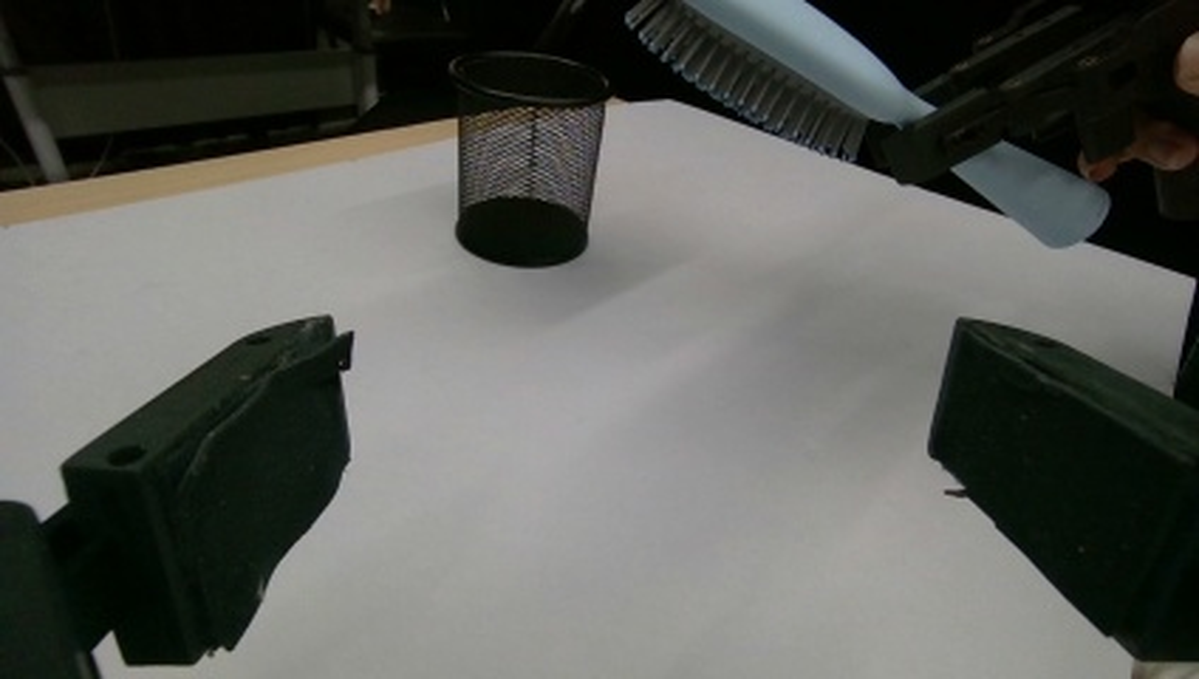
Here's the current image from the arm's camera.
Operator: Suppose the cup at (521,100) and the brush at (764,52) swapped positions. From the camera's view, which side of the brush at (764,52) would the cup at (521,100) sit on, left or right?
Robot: Right
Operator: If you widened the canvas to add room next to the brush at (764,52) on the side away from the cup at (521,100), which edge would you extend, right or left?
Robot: Right
